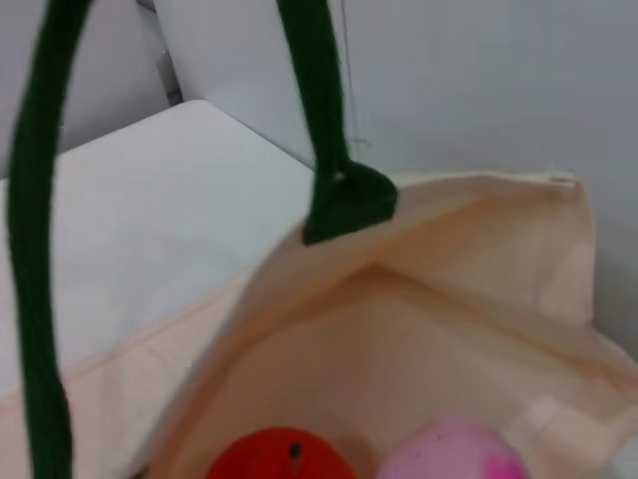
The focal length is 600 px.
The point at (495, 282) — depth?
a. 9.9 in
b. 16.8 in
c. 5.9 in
b.
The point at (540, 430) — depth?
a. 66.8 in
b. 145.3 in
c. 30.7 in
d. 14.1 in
d.
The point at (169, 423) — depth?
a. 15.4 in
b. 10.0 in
a.
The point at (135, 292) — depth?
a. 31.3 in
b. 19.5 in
b.
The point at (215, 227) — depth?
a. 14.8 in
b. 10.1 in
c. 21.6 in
c.
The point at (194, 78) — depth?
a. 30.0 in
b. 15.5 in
a.
